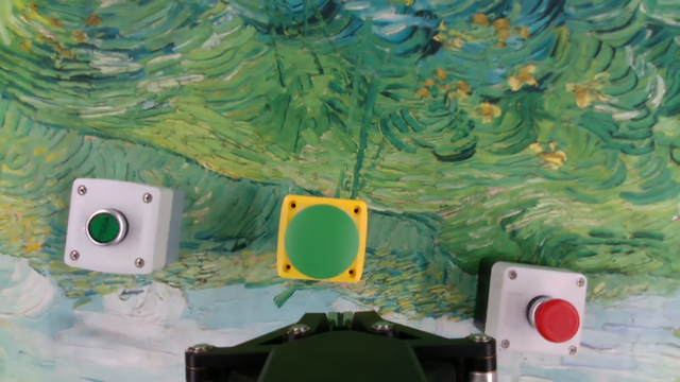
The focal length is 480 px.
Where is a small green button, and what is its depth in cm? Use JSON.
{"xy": [322, 232], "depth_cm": 38.5}
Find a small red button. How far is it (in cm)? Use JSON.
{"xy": [556, 317], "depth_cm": 37.9}
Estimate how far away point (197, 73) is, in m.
0.465
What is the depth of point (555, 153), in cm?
47.6
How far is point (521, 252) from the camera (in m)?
0.475
